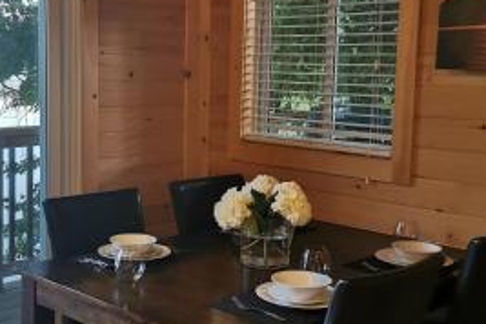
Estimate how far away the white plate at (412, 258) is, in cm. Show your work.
Opposite edges: (372, 254), (452, 263)
Actual size ≈ 29.5 cm
Size in pixels = √((452 - 372)² + (263 - 254)²) = 81 px
Focal length ≈ 680 px
Distance = focal length × actual size / size in pixels = 680 × 29.5 / 81 = 247.7 cm
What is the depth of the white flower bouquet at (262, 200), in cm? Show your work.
Opposite edges: (212, 210), (308, 196)
Actual size ≈ 33.7 cm
Size in pixels = √((308 - 212)² + (210 - 196)²) = 97 px
Distance = focal length × actual size / size in pixels = 680 × 33.7 / 97 = 236.2 cm
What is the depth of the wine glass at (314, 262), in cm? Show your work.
Opposite edges: (301, 260), (331, 260)
Actual size ≈ 10.1 cm
Size in pixels = 331 - 301 = 30 px
Distance = focal length × actual size / size in pixels = 680 × 10.1 / 30 = 228.9 cm
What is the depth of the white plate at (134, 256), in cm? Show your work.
Opposite edges: (96, 253), (172, 252)
Actual size ≈ 27.1 cm
Size in pixels = √((172 - 96)² + (253 - 252)²) = 76 px
Distance = focal length × actual size / size in pixels = 680 × 27.1 / 76 = 242.5 cm
